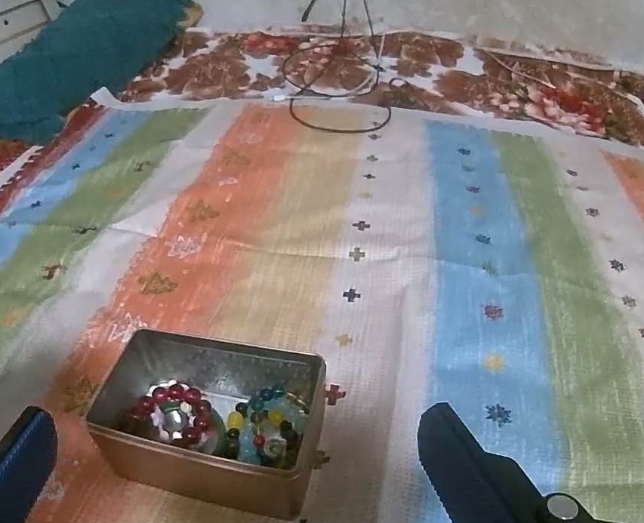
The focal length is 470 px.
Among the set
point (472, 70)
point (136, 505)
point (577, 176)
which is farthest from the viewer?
point (472, 70)

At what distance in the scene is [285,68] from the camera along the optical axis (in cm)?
92.5

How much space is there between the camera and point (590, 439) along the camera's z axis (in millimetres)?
312

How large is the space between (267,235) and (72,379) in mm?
262

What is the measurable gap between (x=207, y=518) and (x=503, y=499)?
0.250 meters

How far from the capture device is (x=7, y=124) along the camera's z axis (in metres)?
0.753

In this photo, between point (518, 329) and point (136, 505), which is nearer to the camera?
point (136, 505)

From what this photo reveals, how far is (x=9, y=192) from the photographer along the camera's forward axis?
0.606 metres

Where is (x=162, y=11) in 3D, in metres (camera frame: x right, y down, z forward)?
(-0.379, -0.649, 1.015)

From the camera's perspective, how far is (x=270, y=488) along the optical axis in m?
0.244

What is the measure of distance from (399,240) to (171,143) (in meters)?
0.411

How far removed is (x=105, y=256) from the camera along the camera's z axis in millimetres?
475

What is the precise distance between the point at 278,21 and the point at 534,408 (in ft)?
3.489

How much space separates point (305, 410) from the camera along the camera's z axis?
0.327 metres

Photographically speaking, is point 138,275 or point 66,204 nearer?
point 138,275

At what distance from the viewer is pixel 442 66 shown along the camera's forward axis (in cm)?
92.4

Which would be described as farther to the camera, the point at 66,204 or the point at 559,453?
the point at 66,204

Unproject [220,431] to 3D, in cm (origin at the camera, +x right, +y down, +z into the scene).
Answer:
(-7.3, 12.6, 32.2)

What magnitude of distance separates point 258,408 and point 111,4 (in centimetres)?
112.1

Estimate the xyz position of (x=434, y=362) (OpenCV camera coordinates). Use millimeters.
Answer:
(96, 83, 378)

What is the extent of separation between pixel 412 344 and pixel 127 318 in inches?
10.19

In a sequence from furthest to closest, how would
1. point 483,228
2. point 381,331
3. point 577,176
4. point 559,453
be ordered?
point 577,176 → point 483,228 → point 381,331 → point 559,453

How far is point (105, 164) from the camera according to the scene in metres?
0.654
